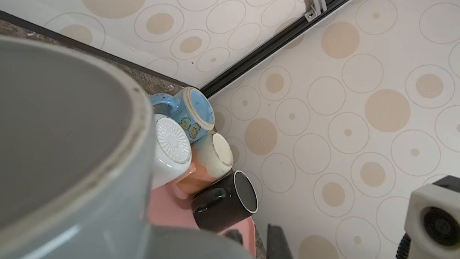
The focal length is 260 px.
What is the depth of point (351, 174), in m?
0.670
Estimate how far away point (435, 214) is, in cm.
14.4
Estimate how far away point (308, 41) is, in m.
0.770
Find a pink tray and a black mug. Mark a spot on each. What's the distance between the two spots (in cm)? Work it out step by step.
Pink tray: at (169, 211), depth ≈ 42.6 cm
Black mug: at (225, 203), depth ≈ 45.2 cm
Difference across the image ≈ 9.1 cm
Depth difference = 45.2 − 42.6 = 2.6 cm
Distance = √(difference across the image² + depth difference²) = √(9.1² + 2.6²) = 9.5 cm
